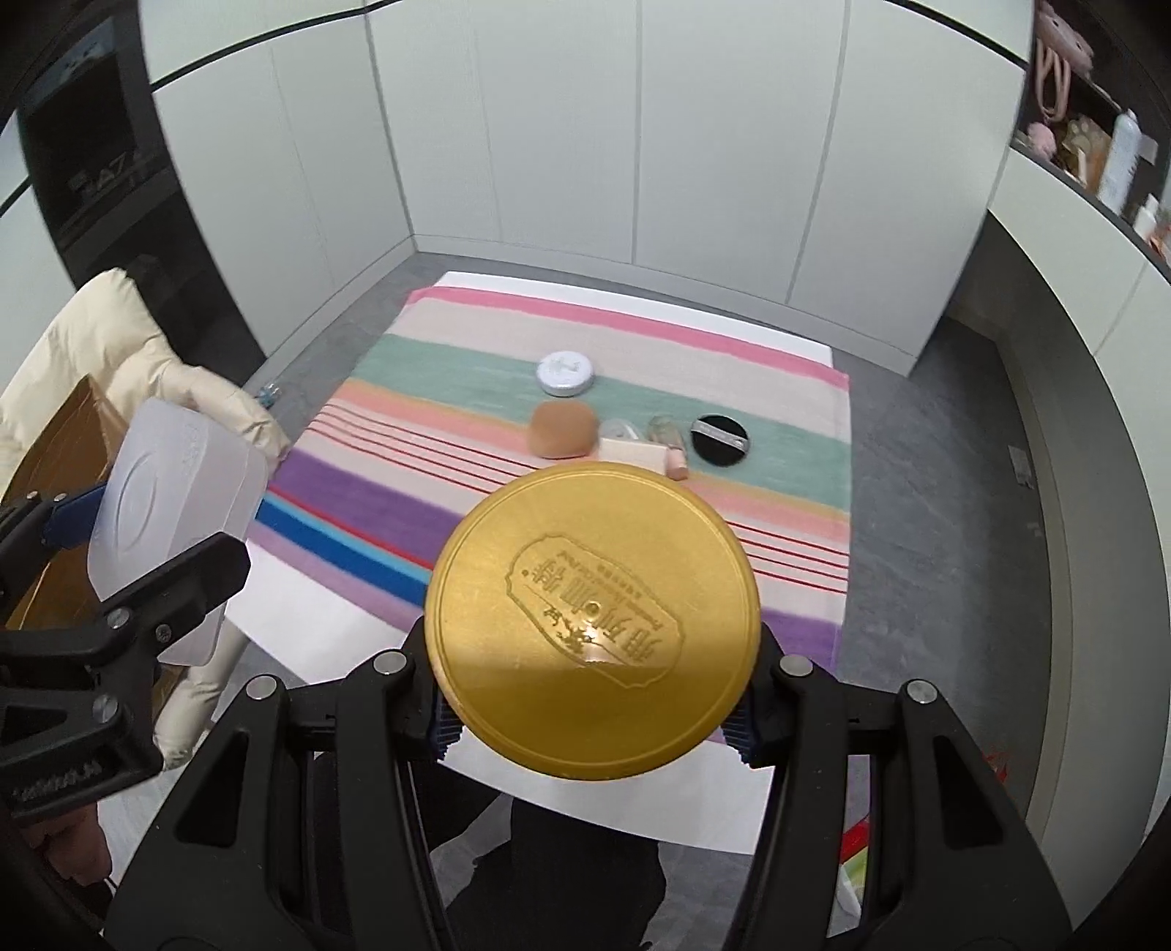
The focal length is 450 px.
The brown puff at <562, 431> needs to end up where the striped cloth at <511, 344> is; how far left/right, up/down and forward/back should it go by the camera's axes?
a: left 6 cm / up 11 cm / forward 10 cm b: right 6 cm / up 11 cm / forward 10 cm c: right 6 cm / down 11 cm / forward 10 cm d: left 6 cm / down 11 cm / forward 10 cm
a
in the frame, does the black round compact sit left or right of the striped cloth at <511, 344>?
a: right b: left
a
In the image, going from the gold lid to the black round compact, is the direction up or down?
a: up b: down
a
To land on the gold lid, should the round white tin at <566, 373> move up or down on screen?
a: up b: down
b
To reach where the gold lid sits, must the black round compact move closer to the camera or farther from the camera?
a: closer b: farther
a
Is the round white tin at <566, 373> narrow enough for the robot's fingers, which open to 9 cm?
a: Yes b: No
a
